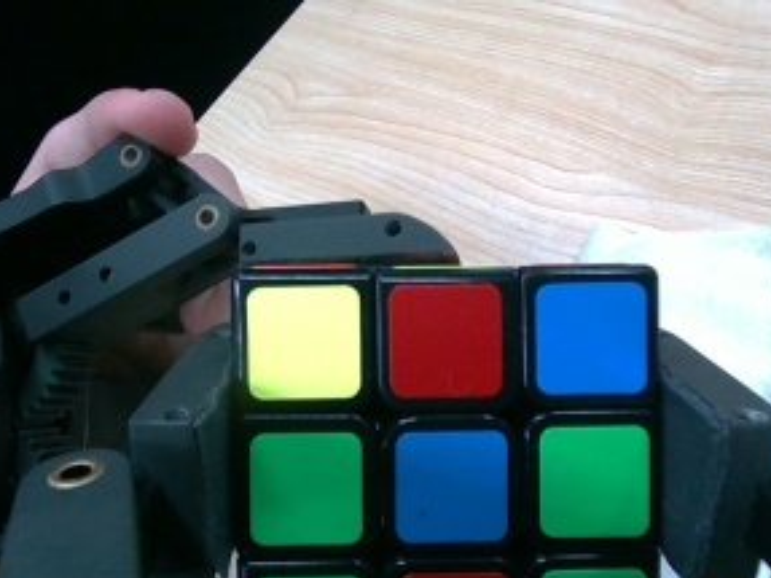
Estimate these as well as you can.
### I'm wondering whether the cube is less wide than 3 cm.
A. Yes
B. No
A. Yes

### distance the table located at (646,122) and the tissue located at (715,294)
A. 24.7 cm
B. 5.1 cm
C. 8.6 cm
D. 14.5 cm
C. 8.6 cm

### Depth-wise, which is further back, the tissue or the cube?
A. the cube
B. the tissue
B. the tissue

